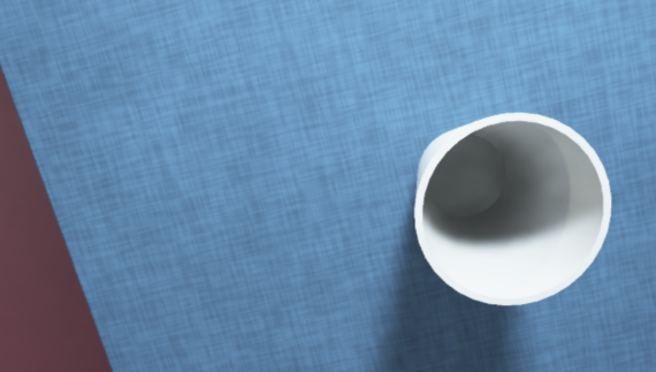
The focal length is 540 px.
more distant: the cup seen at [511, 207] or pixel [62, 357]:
pixel [62, 357]
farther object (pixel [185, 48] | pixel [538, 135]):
pixel [185, 48]
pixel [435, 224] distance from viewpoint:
28.7 centimeters
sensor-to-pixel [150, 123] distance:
34.0 centimeters
